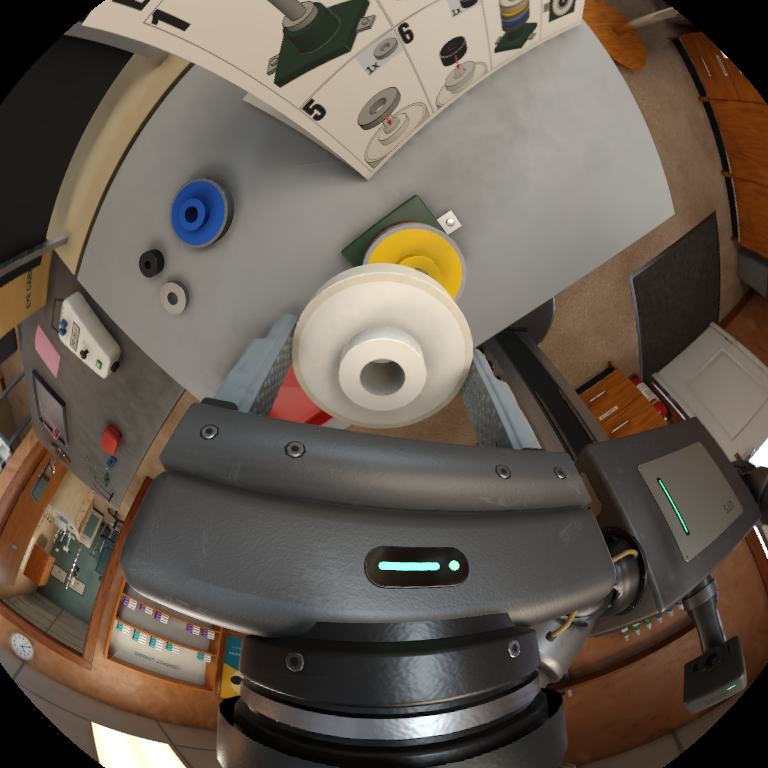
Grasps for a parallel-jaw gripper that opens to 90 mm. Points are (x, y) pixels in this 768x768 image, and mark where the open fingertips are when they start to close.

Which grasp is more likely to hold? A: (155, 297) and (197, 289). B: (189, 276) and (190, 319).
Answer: A

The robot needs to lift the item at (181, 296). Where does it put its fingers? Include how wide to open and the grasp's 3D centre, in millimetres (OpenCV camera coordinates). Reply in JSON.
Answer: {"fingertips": [[155, 294], [198, 299]], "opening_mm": 84, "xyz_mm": [-300, -126, 324]}

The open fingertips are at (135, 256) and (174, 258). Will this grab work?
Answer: Yes

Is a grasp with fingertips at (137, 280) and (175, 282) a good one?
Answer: No

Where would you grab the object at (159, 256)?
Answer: [[148, 243], [159, 280]]

